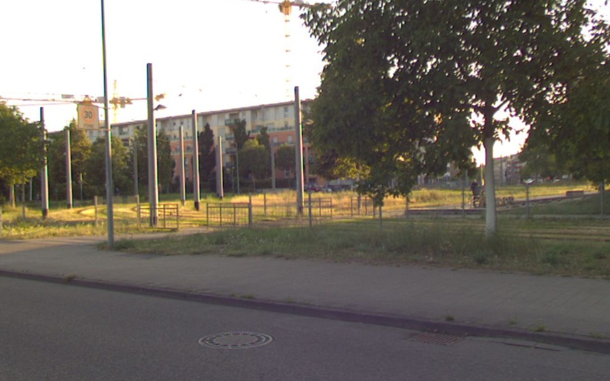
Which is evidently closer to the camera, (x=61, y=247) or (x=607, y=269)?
(x=607, y=269)

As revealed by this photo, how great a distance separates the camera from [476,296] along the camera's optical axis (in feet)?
27.5

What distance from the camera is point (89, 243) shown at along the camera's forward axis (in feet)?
61.3

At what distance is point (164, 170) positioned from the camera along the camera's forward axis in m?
73.4

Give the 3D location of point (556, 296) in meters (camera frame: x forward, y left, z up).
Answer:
(8.10, -3.13, -1.29)

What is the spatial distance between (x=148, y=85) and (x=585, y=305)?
20039 mm

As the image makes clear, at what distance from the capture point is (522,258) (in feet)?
38.5

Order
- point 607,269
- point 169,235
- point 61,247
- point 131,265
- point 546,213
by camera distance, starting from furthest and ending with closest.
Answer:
point 546,213 → point 169,235 → point 61,247 → point 131,265 → point 607,269

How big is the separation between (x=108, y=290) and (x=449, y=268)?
5.65 m

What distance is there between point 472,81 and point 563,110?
5.44 ft

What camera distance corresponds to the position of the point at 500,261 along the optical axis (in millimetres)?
11201

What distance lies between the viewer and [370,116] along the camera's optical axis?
40.9 feet

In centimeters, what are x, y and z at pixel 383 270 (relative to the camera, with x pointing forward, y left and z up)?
(1079, -132, -131)

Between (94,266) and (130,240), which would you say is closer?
(94,266)

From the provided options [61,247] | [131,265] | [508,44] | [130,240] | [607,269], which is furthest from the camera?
[130,240]

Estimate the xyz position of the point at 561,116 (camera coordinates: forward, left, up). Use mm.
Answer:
(11334, -4491, 1258)

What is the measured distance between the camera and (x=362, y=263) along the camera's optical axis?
1166 centimetres

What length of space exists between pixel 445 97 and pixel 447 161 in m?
1.27

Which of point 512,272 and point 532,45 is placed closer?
point 512,272

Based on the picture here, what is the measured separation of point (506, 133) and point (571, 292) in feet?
18.8

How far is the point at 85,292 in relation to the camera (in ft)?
34.0

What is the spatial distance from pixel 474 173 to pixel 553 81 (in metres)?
2.59

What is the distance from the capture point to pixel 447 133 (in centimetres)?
1181
